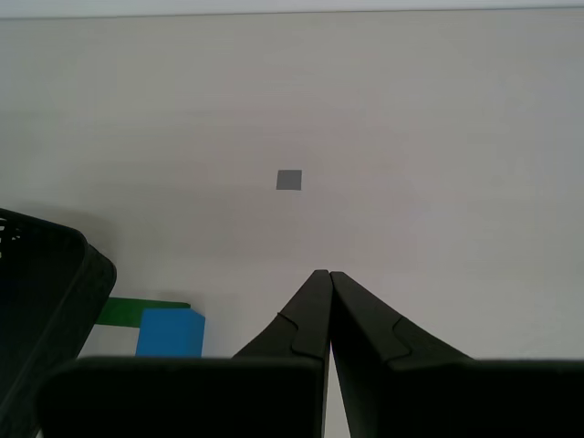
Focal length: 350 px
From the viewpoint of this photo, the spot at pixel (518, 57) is 16.4 inches away.
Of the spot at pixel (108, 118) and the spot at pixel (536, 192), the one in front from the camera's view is the spot at pixel (536, 192).
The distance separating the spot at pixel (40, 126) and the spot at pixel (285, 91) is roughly 12.0 inches.
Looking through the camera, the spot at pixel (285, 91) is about 16.7 inches away.
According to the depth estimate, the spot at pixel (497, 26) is 17.5 inches from the camera.
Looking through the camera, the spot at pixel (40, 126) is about 17.0 inches away.
